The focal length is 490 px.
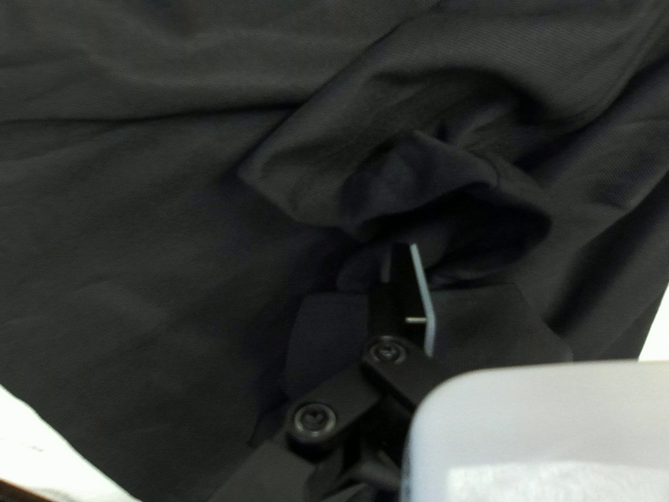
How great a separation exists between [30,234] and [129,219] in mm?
36

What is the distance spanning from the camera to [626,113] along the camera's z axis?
17.6cm

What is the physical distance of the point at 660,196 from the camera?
0.711 ft

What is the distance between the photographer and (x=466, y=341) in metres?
0.203

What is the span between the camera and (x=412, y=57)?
0.161 metres

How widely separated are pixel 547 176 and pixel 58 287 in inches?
8.00

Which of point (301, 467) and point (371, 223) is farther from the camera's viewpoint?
point (371, 223)

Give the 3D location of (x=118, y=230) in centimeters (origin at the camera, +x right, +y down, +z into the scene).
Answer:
(-8.4, -0.8, 19.3)

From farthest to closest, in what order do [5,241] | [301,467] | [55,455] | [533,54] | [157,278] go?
[55,455]
[157,278]
[5,241]
[533,54]
[301,467]

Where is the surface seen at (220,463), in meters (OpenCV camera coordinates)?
(-0.071, 0.132, 0.305)

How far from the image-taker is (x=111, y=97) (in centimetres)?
16.1

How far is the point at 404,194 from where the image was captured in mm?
183

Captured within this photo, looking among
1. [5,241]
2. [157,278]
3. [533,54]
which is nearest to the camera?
[533,54]

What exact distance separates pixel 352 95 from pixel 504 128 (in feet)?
0.212

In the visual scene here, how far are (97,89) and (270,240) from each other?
0.283 feet

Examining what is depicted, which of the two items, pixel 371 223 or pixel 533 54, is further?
pixel 371 223

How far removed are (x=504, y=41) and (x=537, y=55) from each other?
1.2cm

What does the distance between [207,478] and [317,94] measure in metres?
0.255

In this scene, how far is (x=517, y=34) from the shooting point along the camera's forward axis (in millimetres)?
158

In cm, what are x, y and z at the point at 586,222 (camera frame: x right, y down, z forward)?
(11.0, -1.2, 21.1)

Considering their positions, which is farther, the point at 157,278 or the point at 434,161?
the point at 157,278

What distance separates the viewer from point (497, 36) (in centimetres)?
15.9

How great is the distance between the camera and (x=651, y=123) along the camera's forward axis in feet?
0.580
